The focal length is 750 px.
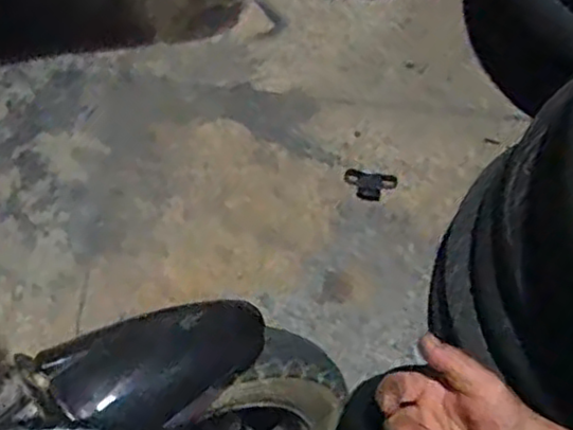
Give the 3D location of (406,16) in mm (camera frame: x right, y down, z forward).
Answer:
(155, -256, 982)

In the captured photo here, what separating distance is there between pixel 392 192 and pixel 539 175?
0.293 metres

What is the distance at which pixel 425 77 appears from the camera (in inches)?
38.10

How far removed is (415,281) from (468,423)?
1.251ft

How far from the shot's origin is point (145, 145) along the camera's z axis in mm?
948

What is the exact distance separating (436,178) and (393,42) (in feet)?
0.610

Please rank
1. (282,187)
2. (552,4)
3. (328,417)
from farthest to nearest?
(282,187)
(552,4)
(328,417)

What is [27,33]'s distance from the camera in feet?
3.166

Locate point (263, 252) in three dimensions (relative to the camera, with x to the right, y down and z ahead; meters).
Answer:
(-0.028, 0.045, 0.901)

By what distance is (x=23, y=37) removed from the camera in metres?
0.966

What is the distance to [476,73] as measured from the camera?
37.94 inches

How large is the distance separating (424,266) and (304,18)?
35.7 centimetres

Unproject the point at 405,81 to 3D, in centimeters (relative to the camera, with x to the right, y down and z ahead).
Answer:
(15.1, -17.0, 96.3)

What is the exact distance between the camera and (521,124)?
3.111ft

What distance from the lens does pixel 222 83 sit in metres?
0.957

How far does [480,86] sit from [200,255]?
1.358 feet

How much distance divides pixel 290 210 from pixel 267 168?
6.3cm

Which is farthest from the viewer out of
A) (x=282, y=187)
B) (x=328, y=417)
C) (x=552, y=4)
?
(x=282, y=187)

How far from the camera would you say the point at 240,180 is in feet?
3.066

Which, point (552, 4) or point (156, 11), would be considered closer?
point (552, 4)

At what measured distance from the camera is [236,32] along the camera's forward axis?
970 millimetres

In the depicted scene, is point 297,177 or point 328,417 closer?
point 328,417

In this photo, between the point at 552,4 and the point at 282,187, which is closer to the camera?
the point at 552,4
